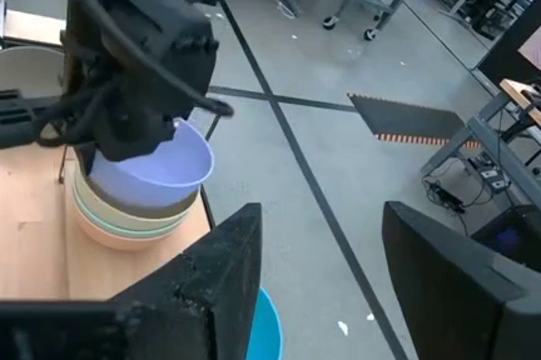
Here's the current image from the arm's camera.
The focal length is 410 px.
<question>Where is the bowl at (148, 181) left-right relative to the gripper fingers, and how far?</question>
<answer>6.1 inches left</answer>
<question>How much does the wrist need to advance for the fingertips to be even with the bowl at (148, 181)?</question>
<answer>11.8 inches</answer>
